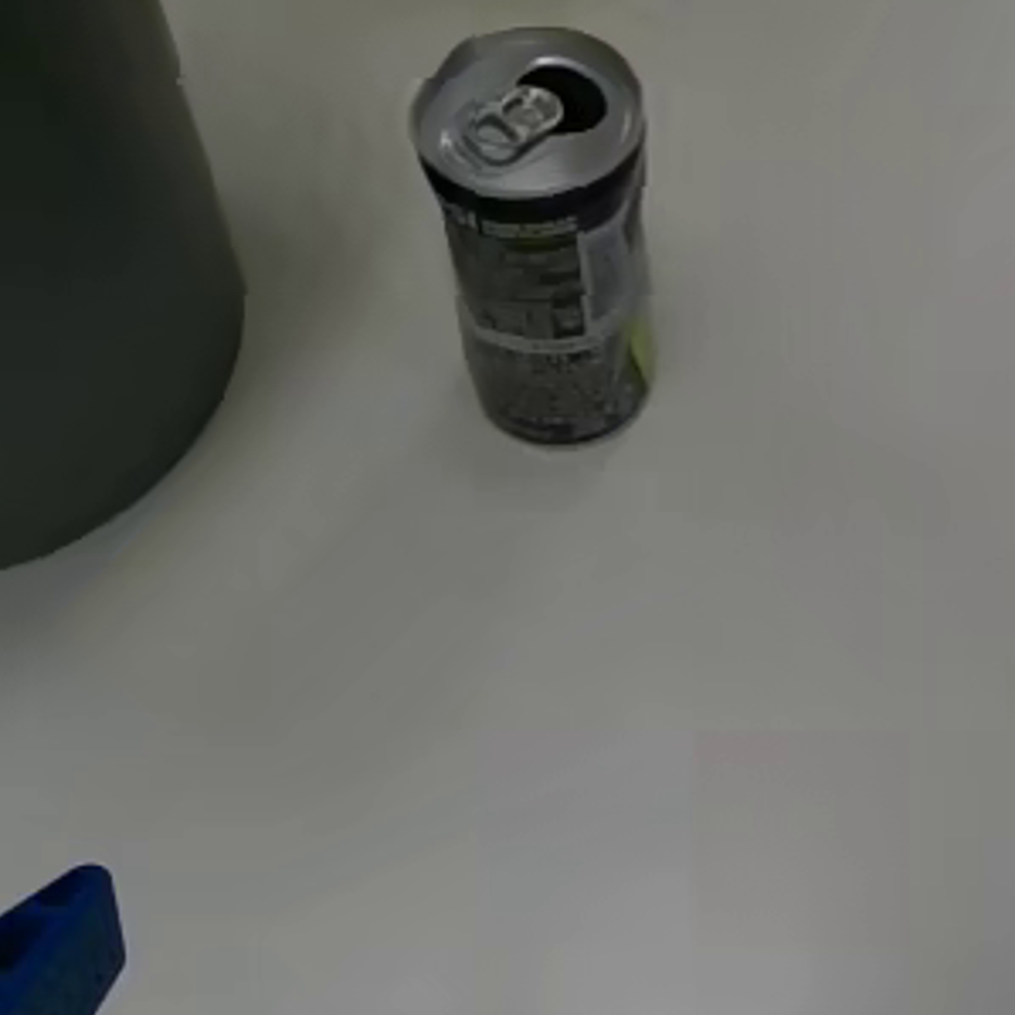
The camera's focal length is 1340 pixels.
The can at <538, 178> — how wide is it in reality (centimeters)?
4.5 centimeters.

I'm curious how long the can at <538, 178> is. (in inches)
4.4 inches.

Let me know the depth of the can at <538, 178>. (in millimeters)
288 millimeters.

